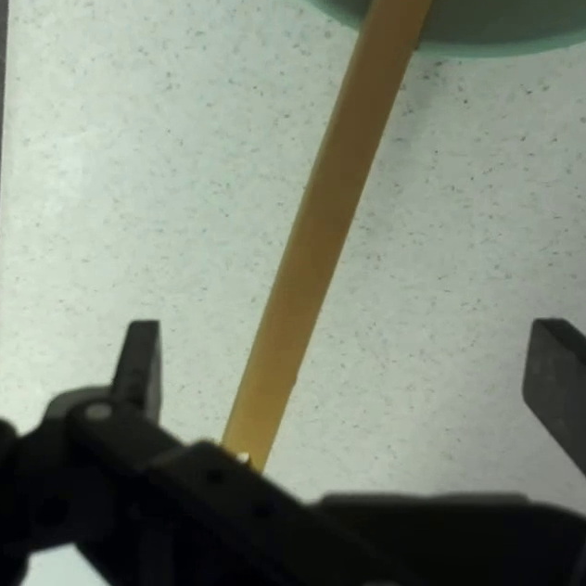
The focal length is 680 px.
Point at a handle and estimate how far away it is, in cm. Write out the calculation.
Pixel: (323, 217)
Edges: (309, 177), (361, 196)
Apparent span = sqrt((361 - 309)^2 + (196 - 177)^2) = 55 px
Real span ≈ 1.5 cm
Distance = focal length * real span / apparent span = 680 * 1.5 / 55 = 18.5 cm
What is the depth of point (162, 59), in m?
0.294
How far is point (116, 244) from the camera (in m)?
0.347
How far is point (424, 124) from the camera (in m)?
0.300
